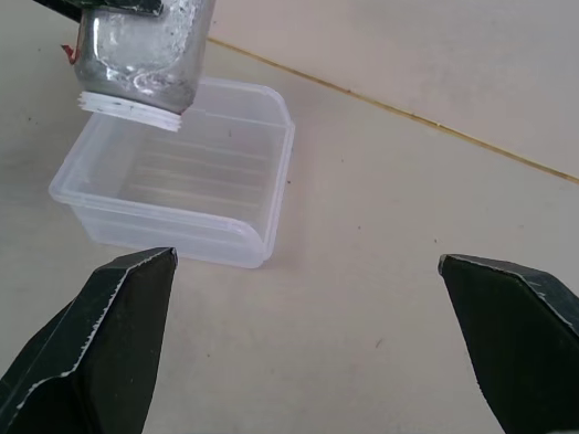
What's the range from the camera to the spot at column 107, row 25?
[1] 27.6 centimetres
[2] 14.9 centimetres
[2] 14.9 centimetres

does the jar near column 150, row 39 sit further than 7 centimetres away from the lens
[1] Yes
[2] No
[1] Yes

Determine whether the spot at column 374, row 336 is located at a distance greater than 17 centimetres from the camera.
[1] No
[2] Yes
[2] Yes

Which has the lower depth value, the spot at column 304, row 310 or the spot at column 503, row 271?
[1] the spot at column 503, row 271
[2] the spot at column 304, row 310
[1] the spot at column 503, row 271

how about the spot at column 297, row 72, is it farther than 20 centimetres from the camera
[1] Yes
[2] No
[1] Yes

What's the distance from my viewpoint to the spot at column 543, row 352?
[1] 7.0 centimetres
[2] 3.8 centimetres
[1] 7.0 centimetres

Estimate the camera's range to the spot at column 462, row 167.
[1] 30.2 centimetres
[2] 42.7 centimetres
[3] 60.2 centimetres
[1] 30.2 centimetres

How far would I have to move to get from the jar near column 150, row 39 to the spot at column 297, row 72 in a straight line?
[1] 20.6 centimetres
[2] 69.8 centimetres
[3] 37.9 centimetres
[1] 20.6 centimetres

